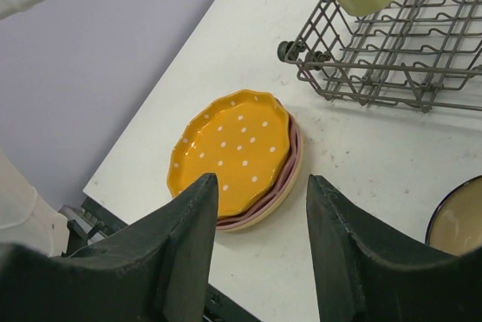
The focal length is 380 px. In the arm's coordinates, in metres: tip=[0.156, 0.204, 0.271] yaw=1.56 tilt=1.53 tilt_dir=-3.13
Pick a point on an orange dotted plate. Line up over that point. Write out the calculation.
Orange dotted plate: at (237, 147)
Spot straight below the gripper: (422, 312)
Gap right in the picture ~ -0.182 m
Gap up in the picture ~ 0.222 m
Picture right, in the arm's axes = (cos(yaw), sin(yaw)) = (cos(1.56), sin(1.56)) = (0.011, 1.000)
Picture up, in the arm's axes = (-sin(yaw), cos(yaw)) = (-1.000, 0.011)
Move = gap right * picture right + gap up * picture up = -0.182 * (0.011, 1.000) + 0.222 * (-1.000, 0.011) = (-0.224, -0.180) m
New position = tip + move = (0.156, 0.204) + (-0.224, -0.180) = (-0.068, 0.024) m
Distance to move = sqrt((-0.224)**2 + (-0.180)**2) = 0.287 m
Lined up before the move (within 0.02 m)? 0.287 >= 0.02, so no
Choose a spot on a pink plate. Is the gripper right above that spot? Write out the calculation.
Pink plate: at (295, 147)
Spot straight below the gripper: (422, 312)
Gap right in the picture ~ -0.098 m
Gap up in the picture ~ 0.194 m
Picture right, in the arm's axes = (cos(yaw), sin(yaw)) = (cos(1.56), sin(1.56)) = (0.011, 1.000)
Picture up, in the arm's axes = (-sin(yaw), cos(yaw)) = (-1.000, 0.011)
Move = gap right * picture right + gap up * picture up = -0.098 * (0.011, 1.000) + 0.194 * (-1.000, 0.011) = (-0.195, -0.096) m
New position = tip + move = (0.156, 0.204) + (-0.195, -0.096) = (-0.039, 0.108) m
Distance to move = sqrt((-0.195)**2 + (-0.096)**2) = 0.217 m
Lined up (within 0.02 m)? 0.217 >= 0.02, so no
